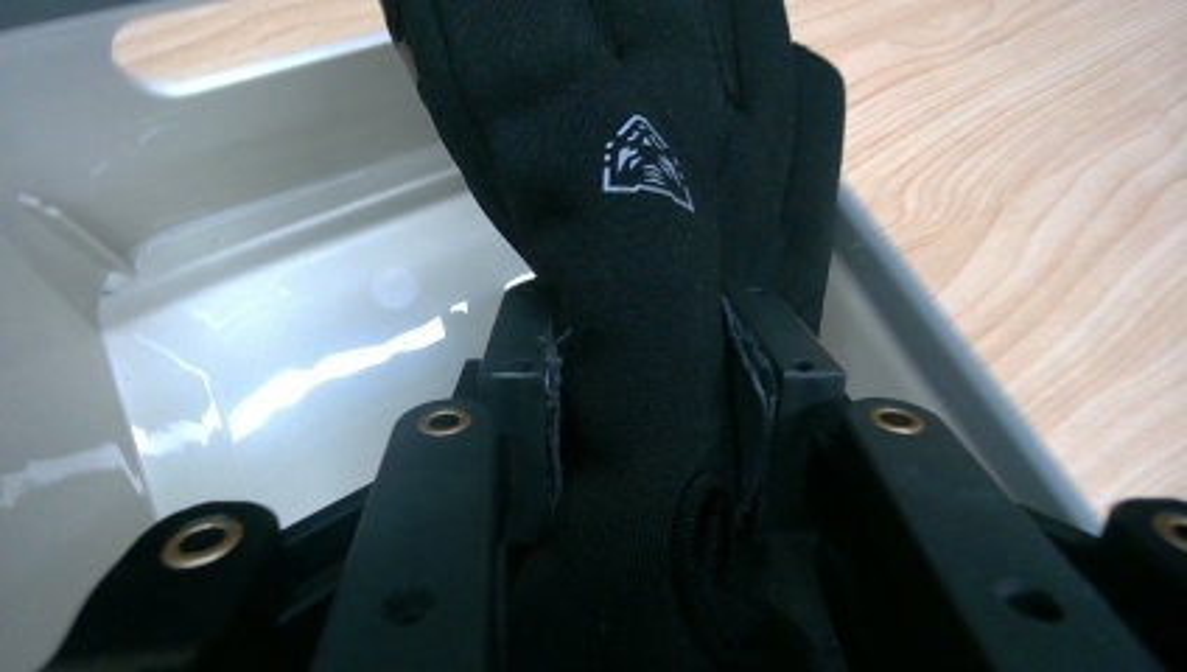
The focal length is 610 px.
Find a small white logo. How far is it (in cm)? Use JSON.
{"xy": [645, 161], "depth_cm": 9.6}
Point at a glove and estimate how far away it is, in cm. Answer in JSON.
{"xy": [631, 211], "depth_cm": 9.4}
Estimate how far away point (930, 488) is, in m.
0.06
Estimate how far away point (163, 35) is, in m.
0.23
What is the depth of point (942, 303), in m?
0.24
